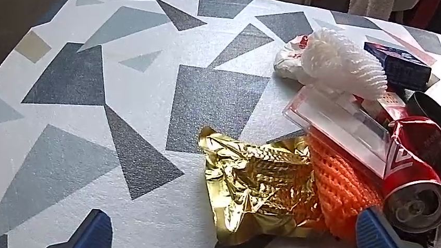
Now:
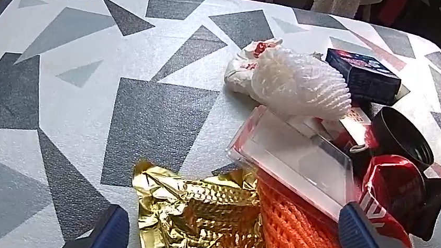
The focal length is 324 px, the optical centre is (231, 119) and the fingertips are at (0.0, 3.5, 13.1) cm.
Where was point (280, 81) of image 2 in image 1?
[327, 57]
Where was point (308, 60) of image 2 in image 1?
[349, 41]
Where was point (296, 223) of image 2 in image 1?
[345, 171]
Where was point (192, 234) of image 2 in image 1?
[253, 186]
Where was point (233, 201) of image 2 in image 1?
[288, 161]
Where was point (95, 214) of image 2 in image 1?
[161, 175]
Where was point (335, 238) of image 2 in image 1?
[378, 191]
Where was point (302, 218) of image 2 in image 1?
[350, 169]
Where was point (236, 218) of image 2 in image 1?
[291, 175]
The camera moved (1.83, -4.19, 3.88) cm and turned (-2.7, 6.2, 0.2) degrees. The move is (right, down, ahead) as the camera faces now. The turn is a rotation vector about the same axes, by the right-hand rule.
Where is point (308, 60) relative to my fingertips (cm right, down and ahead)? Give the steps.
Match in image 1: (349, 41)
Lens distortion: too large to triangulate
Estimated depth ≈ 26.6 cm
Right of the camera ≈ 6.5 cm
Down from the camera ≈ -5.0 cm
From the fingertips = (right, down, depth) - fingertips = (6.5, -5.0, 26.6) - (0.0, 3.5, 13.1) = (6.5, -8.5, 13.5) cm
Between the fingers? no
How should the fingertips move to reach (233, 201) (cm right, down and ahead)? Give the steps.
Match in image 1: (288, 161)
Lens distortion: small
Corrected for the turn = (288, 161) rotated by (2.7, -6.2, -0.2) degrees = (252, 145)
Disparity in y = 145 - 201 = -56 px
Pixels from centre = 145 - 119 = 26 px
Depth = (focal length · move down - pixels from centre · move ahead) / disparity = (324 · (-4.19) - 26 · 3.88) / (-56) = (-1357.56 - 100.88) / (-56) = -1458.44 / (-56) = 26.0 cm
Right of the camera = (x - centre x) · depth / focal length = (233 - 231) · 26.0 / 324 = 0.2 cm
Down from the camera = (y - centre y) · depth / focal length = (201 - 119) · 26.0 / 324 = 6.6 cm
From the fingertips = (right, down, depth) - fingertips = (0.2, 6.6, 26.0) - (0.0, 3.5, 13.1) = (0.2, 3.1, 12.9) cm
Between the fingers? no
